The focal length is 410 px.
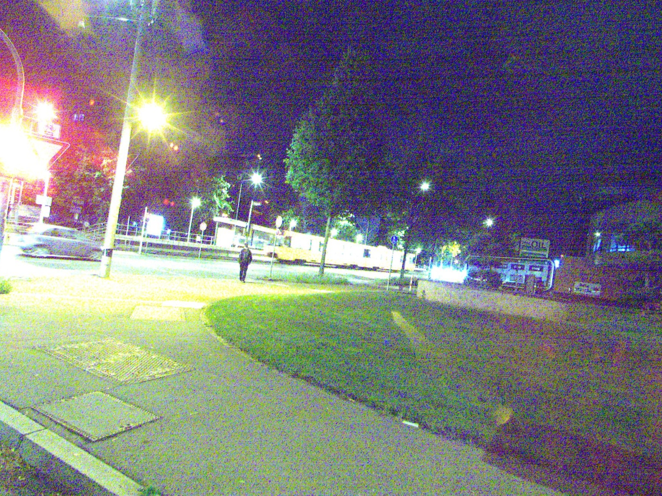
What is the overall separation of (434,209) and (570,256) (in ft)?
111

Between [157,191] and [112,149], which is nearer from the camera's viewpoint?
[112,149]

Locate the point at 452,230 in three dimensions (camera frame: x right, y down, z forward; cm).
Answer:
(1299, -175, 4452)

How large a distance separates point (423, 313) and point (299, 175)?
757 inches

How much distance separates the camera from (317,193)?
80.7ft

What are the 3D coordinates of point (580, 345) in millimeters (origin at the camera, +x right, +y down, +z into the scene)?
(3565, 1352, 5958)

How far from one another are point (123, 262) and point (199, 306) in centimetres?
1429

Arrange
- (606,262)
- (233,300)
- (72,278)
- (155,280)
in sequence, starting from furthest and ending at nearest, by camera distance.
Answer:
(606,262) > (155,280) > (72,278) > (233,300)

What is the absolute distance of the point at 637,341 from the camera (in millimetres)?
6638

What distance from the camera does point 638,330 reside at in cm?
792

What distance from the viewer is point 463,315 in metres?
6.92

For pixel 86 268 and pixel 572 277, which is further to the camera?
pixel 572 277

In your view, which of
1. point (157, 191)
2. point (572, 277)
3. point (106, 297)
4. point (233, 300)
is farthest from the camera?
point (157, 191)

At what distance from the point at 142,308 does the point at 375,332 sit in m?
4.87

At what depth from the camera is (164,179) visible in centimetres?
6304

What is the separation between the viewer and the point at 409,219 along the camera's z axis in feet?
121

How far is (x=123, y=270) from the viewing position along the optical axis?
17.4 m

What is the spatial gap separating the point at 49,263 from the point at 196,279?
575 cm

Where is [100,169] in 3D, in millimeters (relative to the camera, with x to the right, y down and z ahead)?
(-26473, -8655, 46029)

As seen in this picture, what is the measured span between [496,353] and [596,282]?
61.0 meters

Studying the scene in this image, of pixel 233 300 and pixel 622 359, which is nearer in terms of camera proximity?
pixel 622 359

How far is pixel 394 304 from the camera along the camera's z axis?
7786 millimetres

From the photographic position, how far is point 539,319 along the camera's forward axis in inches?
274
